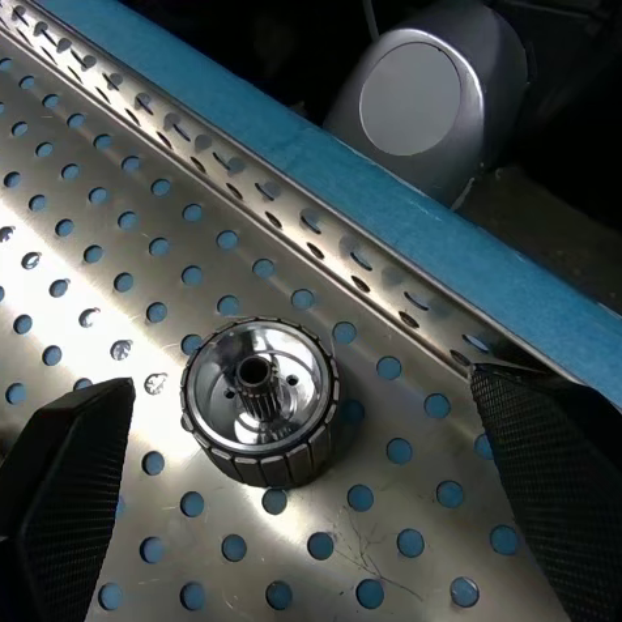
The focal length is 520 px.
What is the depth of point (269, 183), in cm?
15.0
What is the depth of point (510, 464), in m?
0.10
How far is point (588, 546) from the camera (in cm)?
6.8
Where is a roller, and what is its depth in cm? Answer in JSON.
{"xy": [260, 399], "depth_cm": 11.6}
